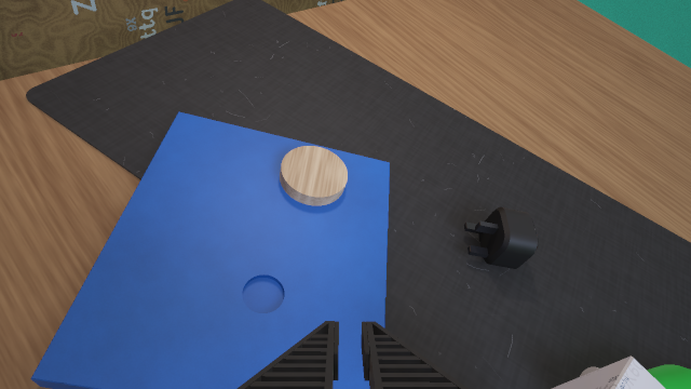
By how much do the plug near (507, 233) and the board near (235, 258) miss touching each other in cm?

6.6

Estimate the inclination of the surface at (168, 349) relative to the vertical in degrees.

90

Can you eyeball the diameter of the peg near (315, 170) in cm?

5.1

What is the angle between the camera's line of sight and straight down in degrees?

41

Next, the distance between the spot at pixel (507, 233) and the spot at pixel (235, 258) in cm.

19.2

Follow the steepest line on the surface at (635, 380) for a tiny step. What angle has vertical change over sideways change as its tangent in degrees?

0

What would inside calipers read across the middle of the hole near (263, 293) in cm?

2.5

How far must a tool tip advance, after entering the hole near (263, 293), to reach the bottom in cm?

0.4

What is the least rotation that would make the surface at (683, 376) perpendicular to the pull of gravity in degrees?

47

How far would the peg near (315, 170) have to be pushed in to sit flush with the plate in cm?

1.1

